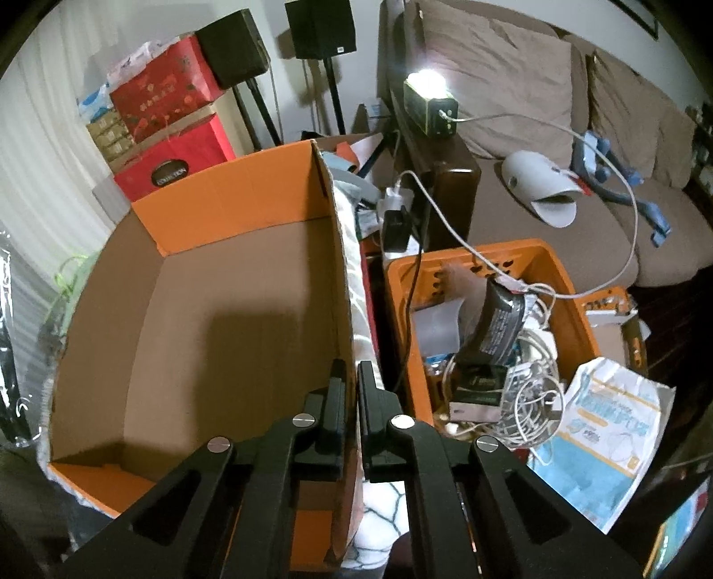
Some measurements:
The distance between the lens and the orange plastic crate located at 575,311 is 26 centimetres.
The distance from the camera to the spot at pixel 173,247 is 30 centimetres.
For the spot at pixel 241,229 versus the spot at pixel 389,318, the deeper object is the spot at pixel 389,318.
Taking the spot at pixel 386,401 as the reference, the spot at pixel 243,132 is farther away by 65 centimetres.
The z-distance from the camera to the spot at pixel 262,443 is 7 centimetres.
